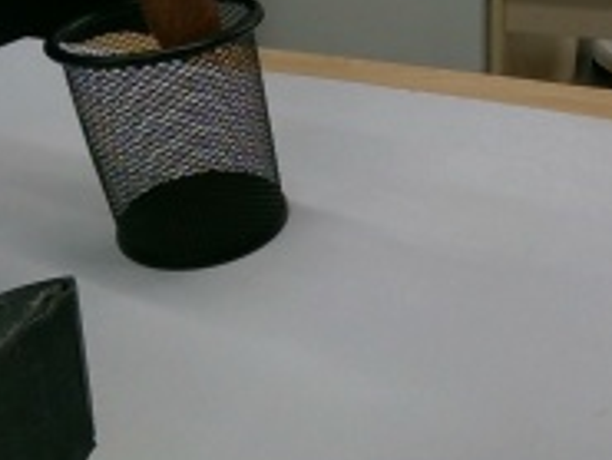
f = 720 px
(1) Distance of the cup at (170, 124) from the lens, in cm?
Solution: Somewhere near 29.1 centimetres.
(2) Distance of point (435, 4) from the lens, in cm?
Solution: Somewhere near 153.5 centimetres.
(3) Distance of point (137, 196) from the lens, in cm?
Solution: Somewhere near 31.0 centimetres.
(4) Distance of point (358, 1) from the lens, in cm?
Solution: Somewhere near 163.7 centimetres.
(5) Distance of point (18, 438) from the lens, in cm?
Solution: Somewhere near 7.9 centimetres.
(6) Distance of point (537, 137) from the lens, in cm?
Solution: Somewhere near 39.4 centimetres.
